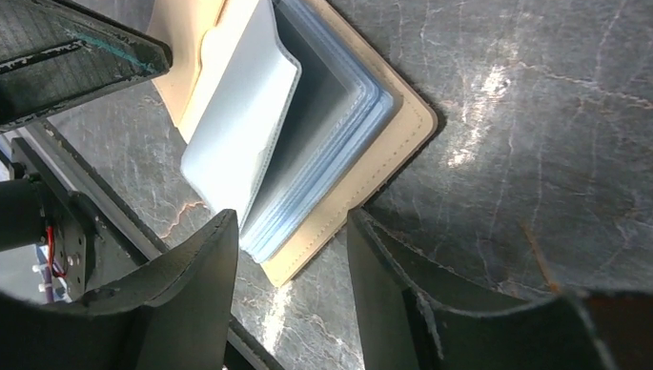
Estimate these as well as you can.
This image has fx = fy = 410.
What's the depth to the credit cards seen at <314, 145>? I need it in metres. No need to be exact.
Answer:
Depth: 0.15 metres.
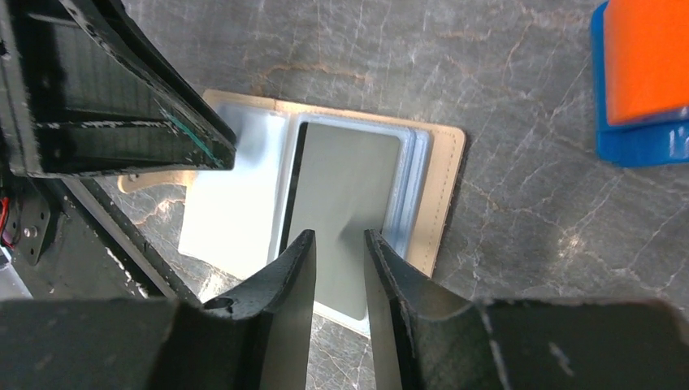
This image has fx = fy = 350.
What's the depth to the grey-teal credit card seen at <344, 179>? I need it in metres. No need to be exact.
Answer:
Depth: 0.16 metres.
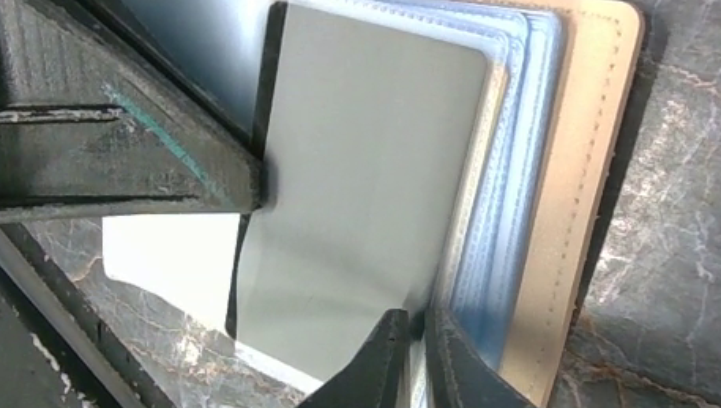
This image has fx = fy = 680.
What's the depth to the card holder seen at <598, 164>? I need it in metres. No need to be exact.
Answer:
Depth: 0.13 metres.
